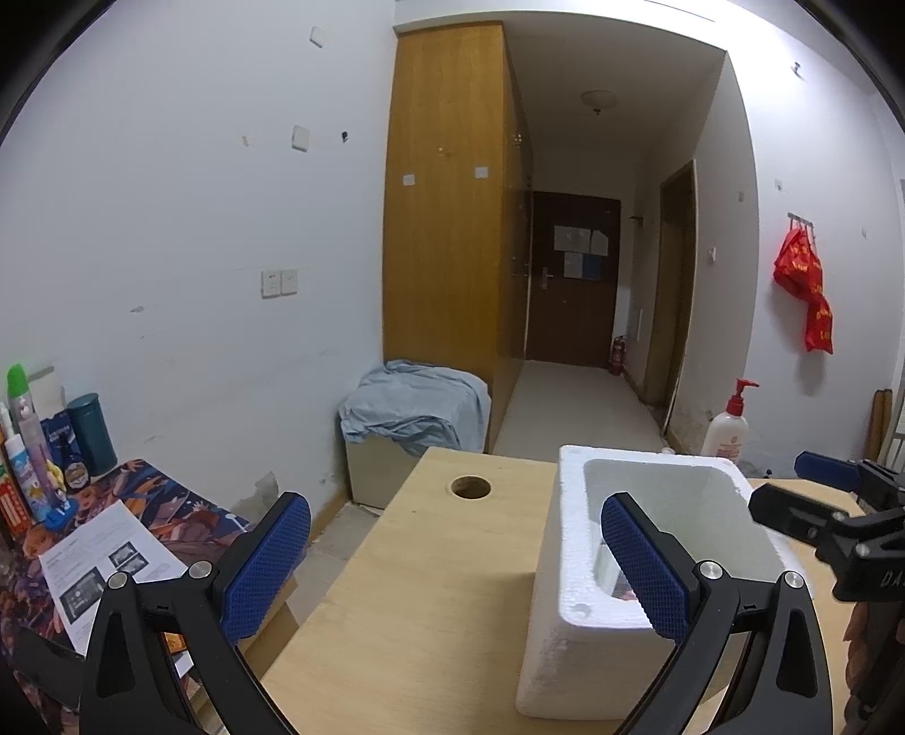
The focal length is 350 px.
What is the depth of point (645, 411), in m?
2.72
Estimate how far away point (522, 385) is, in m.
3.26
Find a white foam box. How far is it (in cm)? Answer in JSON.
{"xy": [595, 654], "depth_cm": 12.9}
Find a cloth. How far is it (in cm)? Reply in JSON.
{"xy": [413, 404], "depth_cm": 141.6}
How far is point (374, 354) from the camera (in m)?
1.71
